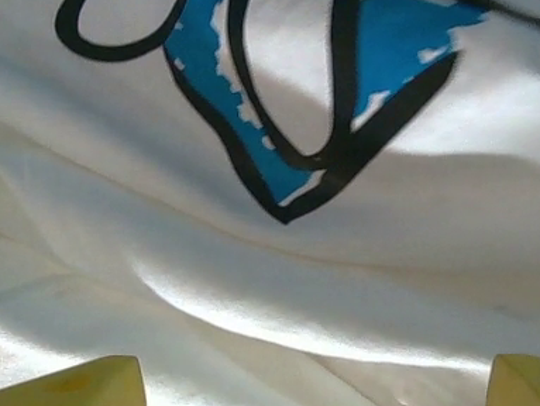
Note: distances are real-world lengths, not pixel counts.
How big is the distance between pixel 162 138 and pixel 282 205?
4.5cm

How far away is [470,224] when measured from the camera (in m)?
0.153

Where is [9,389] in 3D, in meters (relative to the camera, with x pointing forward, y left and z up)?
(0.081, 0.037, -0.026)

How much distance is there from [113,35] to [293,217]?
0.084 m

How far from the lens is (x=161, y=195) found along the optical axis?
0.171 m

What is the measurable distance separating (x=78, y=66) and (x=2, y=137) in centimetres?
3.3

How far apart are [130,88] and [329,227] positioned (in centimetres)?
7.9

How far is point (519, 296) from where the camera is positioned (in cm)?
15.6

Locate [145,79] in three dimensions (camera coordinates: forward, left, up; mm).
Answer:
(178, 40, 40)

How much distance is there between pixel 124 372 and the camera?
0.292 feet

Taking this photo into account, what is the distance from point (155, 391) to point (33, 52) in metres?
0.117

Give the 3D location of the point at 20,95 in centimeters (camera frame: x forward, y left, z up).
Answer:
(18.0, 8.0, 3.5)

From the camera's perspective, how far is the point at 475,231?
6.03 inches

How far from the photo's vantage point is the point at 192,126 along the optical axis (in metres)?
0.175

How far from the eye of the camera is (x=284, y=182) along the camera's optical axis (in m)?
0.165

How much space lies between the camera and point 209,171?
0.565ft

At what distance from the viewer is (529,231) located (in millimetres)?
151
